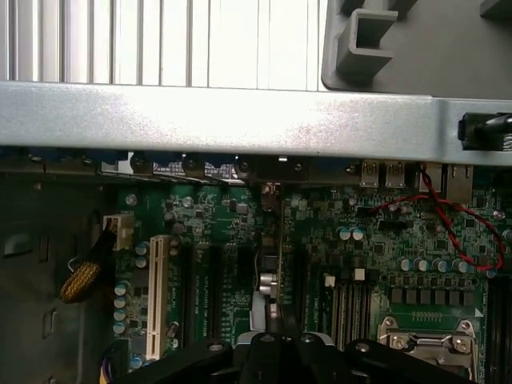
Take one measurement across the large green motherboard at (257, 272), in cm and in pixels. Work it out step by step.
True size ≈ 27.5 cm
Opposite edges: (117, 262), (487, 289)
Size in the image = sqrt((487 - 117)^2 + (289 - 262)^2) = 371 px
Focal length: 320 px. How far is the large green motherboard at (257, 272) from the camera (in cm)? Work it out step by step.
Depth = focal length * true size / size in the image = 320 * 27.5 / 371 = 23.7 cm
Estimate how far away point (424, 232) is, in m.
0.231
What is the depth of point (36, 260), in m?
0.161
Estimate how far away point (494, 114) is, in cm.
8.1
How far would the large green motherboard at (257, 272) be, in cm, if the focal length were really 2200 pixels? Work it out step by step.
Depth = focal length * true size / size in the image = 2200 * 27.5 / 371 = 163.1 cm
